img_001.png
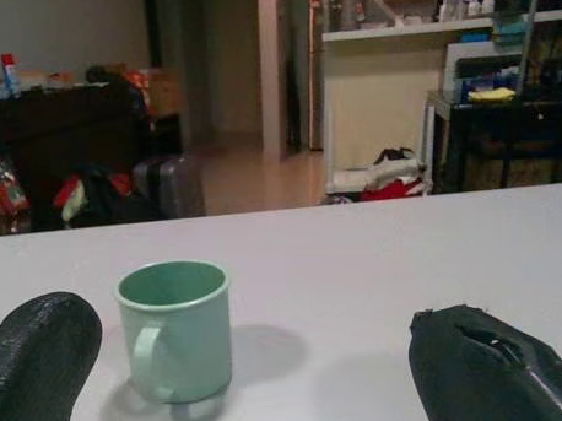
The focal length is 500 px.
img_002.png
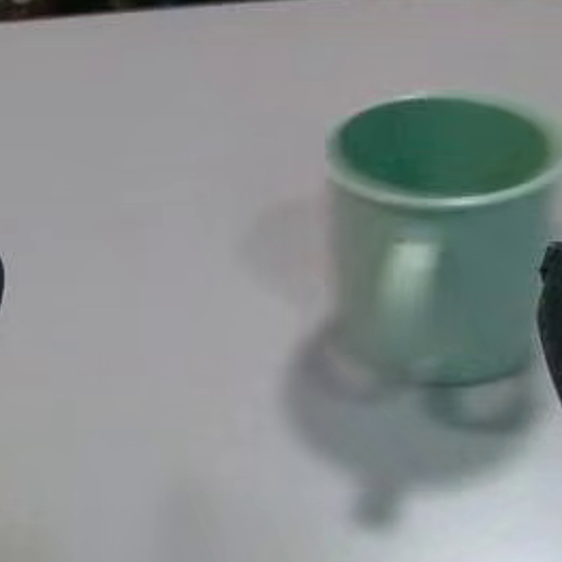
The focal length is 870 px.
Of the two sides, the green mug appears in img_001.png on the left.
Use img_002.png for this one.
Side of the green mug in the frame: right.
